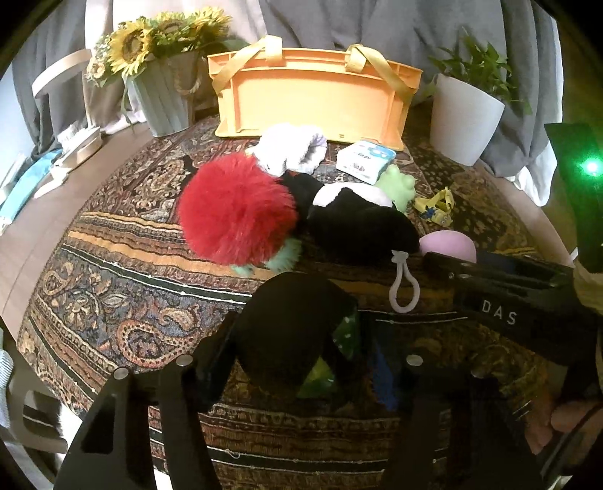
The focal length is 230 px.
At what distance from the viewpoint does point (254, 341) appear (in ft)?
0.285

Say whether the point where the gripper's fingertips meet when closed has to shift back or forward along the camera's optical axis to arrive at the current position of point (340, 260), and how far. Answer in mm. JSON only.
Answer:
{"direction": "forward", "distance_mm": 45}

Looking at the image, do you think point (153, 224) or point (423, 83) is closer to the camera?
point (153, 224)

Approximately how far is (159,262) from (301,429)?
16.3cm

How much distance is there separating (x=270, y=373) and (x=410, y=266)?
14.4 centimetres

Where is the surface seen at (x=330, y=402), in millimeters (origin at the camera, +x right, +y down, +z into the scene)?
(18, 83, 112)

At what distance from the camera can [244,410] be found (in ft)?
0.351

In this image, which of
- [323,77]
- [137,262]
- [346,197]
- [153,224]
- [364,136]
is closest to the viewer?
[346,197]

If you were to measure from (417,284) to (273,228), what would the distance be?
4.26 inches

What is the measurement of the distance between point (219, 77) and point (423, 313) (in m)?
0.354

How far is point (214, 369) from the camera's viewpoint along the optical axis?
7.1 cm

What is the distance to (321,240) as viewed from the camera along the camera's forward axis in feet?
0.503

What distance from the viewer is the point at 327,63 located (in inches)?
8.43

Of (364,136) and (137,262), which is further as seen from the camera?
(364,136)

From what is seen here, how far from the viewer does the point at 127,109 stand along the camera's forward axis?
0.445m

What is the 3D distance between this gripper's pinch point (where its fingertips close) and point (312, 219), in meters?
0.062

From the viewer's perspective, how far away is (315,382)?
7.9 centimetres

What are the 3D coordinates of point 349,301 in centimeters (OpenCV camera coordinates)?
(2.1, 1.9, 9.4)

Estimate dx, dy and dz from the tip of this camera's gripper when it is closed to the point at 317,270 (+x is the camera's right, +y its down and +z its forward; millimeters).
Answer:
(13, -24, 39)

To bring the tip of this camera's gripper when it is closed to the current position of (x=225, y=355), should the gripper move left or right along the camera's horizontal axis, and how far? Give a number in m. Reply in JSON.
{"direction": "left", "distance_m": 0.029}

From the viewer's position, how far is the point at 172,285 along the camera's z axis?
156 millimetres

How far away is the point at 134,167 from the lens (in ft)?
0.916

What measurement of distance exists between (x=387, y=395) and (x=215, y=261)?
12.0 cm

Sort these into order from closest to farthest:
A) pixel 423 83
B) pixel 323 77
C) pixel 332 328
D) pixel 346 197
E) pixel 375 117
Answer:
pixel 332 328 → pixel 346 197 → pixel 323 77 → pixel 375 117 → pixel 423 83

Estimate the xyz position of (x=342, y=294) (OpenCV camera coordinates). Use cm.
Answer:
(1.9, 1.6, 9.6)

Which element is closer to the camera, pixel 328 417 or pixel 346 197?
pixel 328 417

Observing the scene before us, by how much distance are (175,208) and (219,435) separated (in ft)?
0.677
